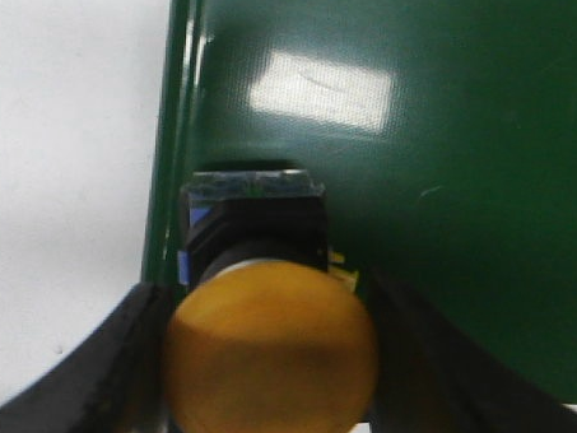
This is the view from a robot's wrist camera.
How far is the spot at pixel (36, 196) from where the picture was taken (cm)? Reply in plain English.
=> That's 25.4 cm.
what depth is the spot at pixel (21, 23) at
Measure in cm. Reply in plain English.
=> Maybe 23.8 cm.
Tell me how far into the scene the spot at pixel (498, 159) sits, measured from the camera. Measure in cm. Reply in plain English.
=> Close to 19.8 cm.
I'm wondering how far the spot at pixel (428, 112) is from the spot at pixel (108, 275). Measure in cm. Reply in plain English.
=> Looks like 15.1 cm.
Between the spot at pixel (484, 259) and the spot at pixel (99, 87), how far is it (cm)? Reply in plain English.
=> That's roughly 15.9 cm.
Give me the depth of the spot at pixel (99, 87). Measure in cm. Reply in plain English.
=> Estimated at 24.6 cm.
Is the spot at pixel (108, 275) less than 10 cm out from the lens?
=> No.
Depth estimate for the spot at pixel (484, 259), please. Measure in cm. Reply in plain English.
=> It's roughly 20.5 cm from the lens.
